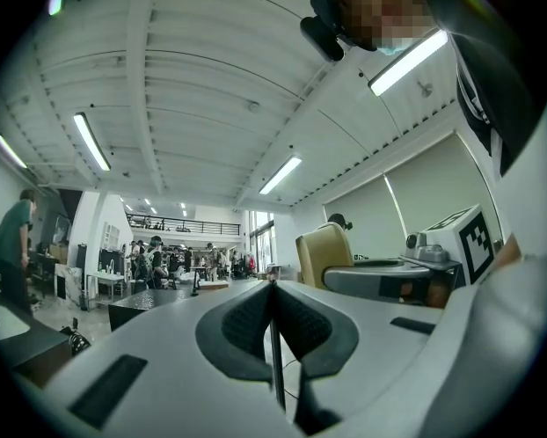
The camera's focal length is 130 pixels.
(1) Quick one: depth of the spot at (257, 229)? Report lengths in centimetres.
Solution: 530.0 centimetres.
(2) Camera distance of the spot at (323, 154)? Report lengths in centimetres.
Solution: 256.7 centimetres.
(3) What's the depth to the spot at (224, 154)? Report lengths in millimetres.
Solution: 2294 millimetres.
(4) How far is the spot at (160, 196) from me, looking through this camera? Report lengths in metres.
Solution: 2.865 metres.
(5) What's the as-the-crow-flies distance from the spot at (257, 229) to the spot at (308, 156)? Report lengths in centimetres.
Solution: 349.3 centimetres.
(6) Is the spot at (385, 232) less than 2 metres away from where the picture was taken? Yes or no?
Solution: No.
